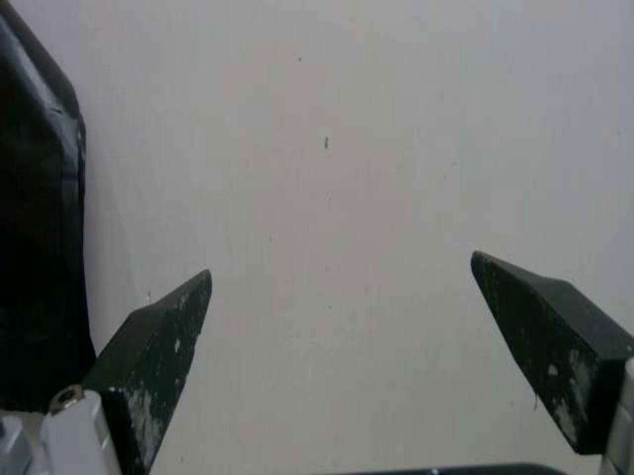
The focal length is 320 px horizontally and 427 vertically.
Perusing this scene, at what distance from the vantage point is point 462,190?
1.666ft

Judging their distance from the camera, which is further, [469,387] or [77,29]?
[469,387]

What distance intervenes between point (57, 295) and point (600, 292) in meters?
0.840

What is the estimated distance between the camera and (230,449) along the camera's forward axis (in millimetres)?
465

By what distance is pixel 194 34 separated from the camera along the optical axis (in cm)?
38.5

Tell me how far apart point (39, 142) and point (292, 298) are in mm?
307

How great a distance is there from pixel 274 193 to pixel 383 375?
0.275 meters

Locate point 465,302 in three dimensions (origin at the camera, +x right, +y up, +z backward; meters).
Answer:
(0.247, -0.077, -0.534)

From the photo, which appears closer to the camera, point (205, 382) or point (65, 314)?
point (65, 314)

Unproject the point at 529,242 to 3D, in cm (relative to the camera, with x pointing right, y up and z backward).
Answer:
(36.7, -0.2, -55.2)

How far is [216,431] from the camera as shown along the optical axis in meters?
0.456

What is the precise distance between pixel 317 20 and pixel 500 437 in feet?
2.027

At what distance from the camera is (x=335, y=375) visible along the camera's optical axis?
1.612 ft

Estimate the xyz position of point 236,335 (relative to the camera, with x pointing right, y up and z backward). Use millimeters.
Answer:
(-112, -98, -445)

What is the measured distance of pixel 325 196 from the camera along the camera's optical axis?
453mm

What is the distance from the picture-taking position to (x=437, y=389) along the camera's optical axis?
21.32 inches

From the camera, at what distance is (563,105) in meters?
0.533

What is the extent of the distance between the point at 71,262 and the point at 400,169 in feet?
1.344

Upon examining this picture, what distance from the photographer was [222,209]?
0.420 meters

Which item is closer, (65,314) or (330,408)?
(65,314)

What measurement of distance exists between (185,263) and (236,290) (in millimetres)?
70
